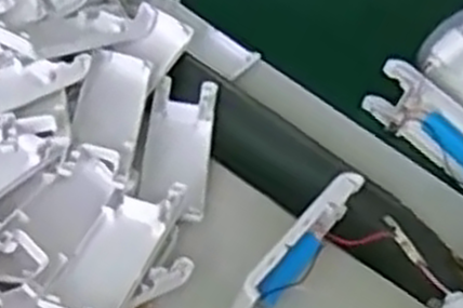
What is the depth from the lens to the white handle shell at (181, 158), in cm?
49.2
